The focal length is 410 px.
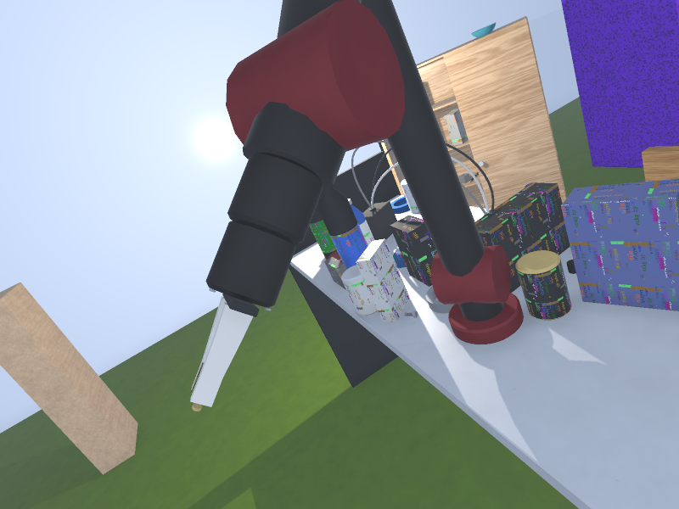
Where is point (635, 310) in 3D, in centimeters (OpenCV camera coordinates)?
(49.4, 9.4, 69.0)

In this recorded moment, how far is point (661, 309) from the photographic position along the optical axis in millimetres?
670

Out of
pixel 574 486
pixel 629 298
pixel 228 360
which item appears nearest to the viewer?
pixel 228 360

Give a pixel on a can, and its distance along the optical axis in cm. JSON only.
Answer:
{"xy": [358, 291], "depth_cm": 99.1}

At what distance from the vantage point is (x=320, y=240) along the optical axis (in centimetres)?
137.8

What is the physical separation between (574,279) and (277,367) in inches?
69.62

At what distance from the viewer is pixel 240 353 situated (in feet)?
8.520

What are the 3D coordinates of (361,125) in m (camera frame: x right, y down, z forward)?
(0.016, -0.094, 0.301)

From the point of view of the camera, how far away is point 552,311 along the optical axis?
73.8 cm

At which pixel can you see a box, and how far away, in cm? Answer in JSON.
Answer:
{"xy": [415, 247], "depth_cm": 98.0}

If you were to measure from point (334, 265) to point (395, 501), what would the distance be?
798 millimetres

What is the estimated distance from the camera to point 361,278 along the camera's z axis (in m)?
0.980

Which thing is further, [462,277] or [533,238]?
[533,238]

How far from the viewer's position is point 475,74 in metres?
1.938

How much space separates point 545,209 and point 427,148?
0.394 meters

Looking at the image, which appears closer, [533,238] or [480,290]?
[480,290]

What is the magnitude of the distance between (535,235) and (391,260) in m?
0.309

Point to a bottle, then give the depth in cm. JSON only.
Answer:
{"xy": [342, 226], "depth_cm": 113.5}

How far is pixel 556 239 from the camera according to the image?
899 mm

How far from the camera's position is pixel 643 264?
64.9cm
